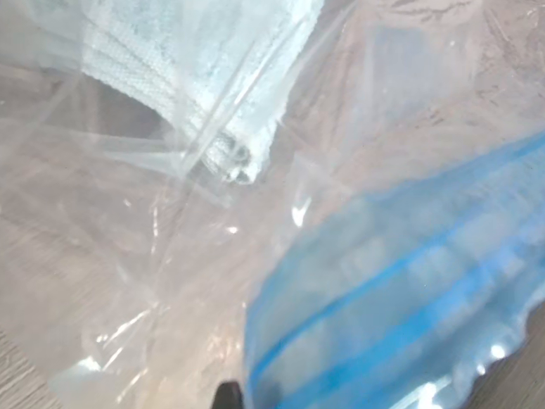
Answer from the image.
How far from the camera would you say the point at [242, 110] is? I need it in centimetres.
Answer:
22.4 centimetres
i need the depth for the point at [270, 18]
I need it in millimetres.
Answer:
223 millimetres
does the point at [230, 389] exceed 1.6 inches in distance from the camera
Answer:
yes
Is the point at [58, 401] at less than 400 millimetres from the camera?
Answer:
yes
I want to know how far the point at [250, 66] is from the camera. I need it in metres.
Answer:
0.221 metres
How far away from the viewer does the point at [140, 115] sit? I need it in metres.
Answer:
0.204 metres
